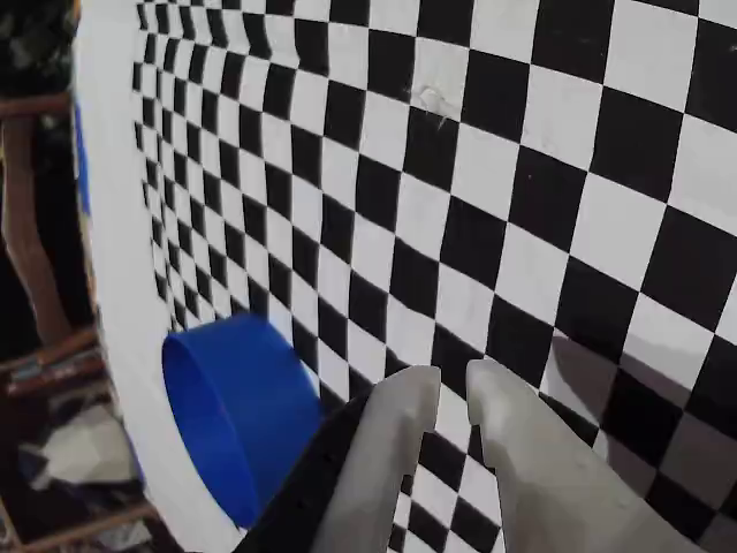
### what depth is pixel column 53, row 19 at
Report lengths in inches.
31.1 in

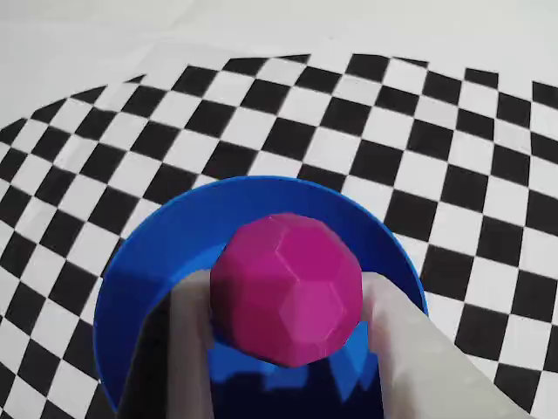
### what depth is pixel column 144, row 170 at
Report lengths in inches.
8.2 in

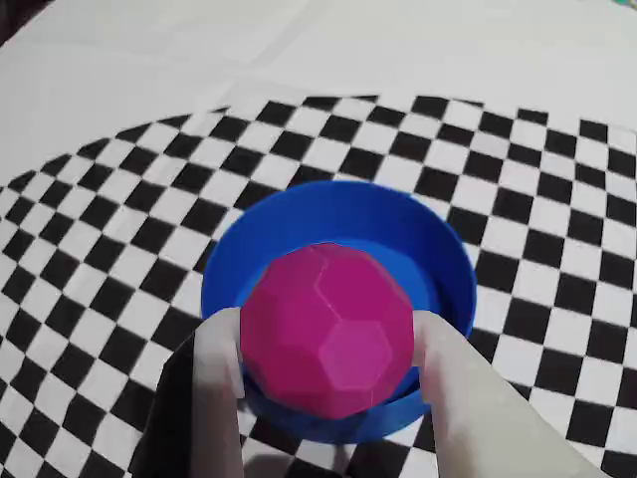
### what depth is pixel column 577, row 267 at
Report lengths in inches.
9.6 in

